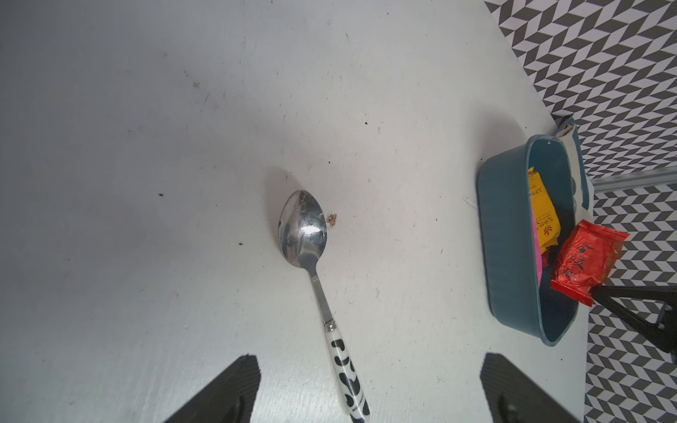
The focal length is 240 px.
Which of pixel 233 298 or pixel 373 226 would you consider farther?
pixel 373 226

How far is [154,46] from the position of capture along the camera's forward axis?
5.13 inches

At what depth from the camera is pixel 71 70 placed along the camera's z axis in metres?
0.112

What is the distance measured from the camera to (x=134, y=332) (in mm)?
119

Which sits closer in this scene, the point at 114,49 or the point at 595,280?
the point at 114,49

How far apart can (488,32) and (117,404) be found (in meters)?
0.562

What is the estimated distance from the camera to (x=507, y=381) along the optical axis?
0.070 m

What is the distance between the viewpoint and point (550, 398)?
6.3 cm

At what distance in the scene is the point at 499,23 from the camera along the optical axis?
1.311 ft

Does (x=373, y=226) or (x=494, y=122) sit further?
(x=494, y=122)

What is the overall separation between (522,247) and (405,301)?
156mm

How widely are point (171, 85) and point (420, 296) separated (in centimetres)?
25.9

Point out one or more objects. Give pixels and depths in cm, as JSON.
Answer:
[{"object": "spoon", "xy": [304, 231], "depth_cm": 15.6}]

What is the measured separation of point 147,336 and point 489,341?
38.1 cm

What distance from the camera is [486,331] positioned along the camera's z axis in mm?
326

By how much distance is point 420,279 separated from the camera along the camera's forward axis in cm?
25.1

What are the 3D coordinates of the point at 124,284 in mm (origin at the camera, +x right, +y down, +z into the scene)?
(-111, 32, 118)

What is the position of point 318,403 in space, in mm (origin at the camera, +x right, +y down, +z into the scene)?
(-20, 131, 176)
